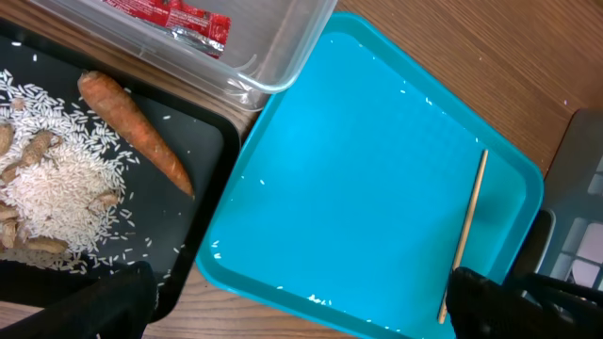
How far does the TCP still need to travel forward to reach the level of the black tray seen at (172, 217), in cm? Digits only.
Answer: 16.5
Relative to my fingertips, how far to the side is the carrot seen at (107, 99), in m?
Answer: left 0.150
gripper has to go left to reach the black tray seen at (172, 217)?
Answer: Yes
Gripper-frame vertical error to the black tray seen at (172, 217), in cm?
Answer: down 9.1
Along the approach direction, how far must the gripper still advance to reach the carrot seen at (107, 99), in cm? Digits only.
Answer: 16.2
